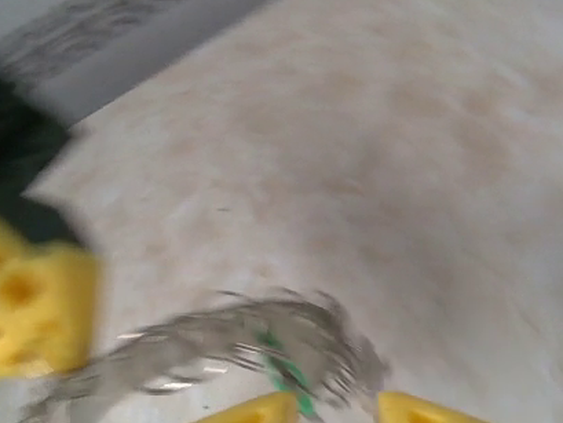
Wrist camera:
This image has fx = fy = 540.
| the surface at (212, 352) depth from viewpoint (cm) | 18 |
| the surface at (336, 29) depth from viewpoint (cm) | 61 |
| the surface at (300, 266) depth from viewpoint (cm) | 42 |
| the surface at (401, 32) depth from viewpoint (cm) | 57 |
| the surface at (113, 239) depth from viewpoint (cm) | 53 |
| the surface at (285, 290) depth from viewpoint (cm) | 41 |
